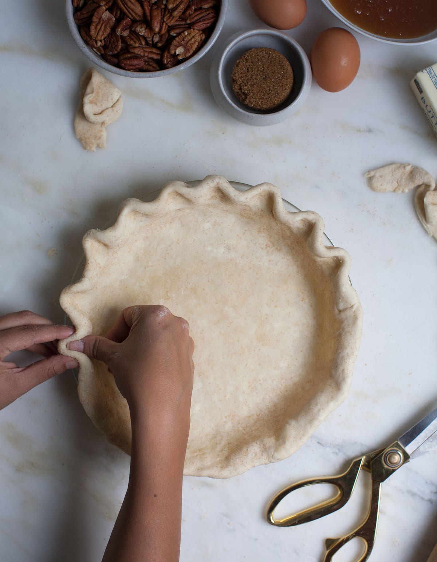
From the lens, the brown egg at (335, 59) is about 567mm away.
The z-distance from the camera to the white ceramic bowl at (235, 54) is 589mm.
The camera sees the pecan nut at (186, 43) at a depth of 560mm.
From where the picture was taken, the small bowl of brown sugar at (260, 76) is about 575mm away.
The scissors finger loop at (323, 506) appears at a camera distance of 598mm.
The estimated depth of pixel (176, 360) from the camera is 520mm.
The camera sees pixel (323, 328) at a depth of 574mm.
